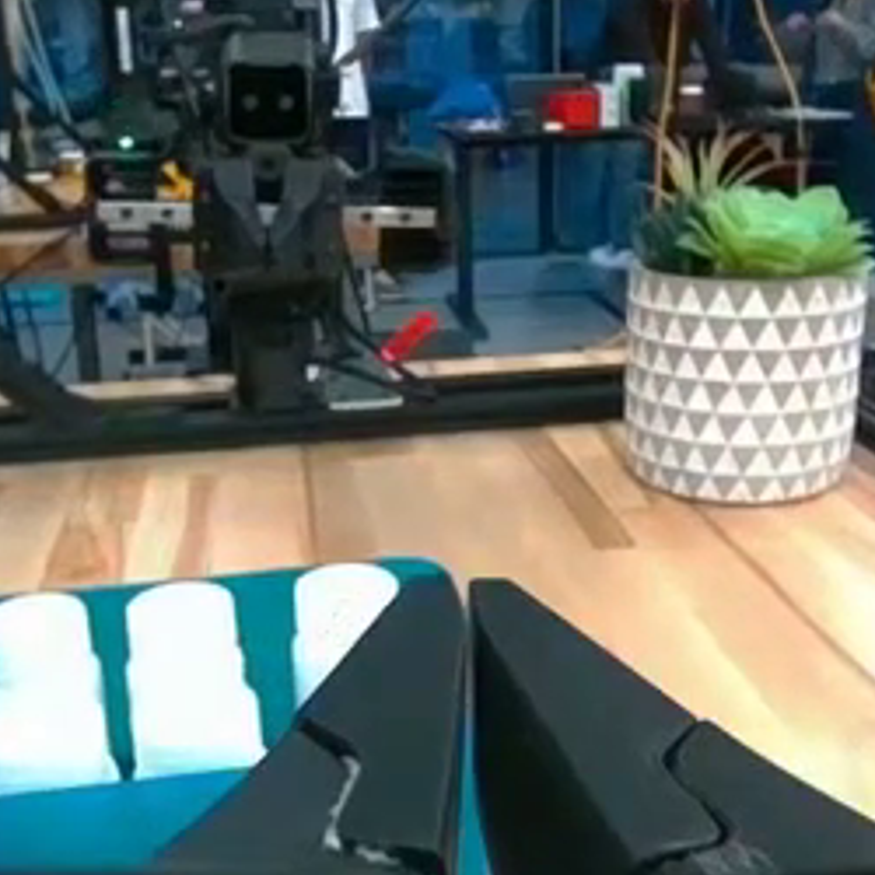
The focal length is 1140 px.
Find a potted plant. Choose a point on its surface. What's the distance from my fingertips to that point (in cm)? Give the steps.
Where the fingertips would meet: pixel (488, 637), depth ≈ 10.9 cm
Potted plant: pixel (750, 264), depth ≈ 60.5 cm
Forward = object depth - fingertip depth = 60.5 - 10.9 = 49.6 cm
Right of the fingertips ≈ 18.8 cm
Down from the fingertips ≈ -11.3 cm
Total distance = √(forward² + right² + down²) = √(49.6² + 18.8² + (-11.3)²) = 54.2 cm
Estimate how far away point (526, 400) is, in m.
0.79
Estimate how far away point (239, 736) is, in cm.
34.1
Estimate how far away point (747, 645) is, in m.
0.49
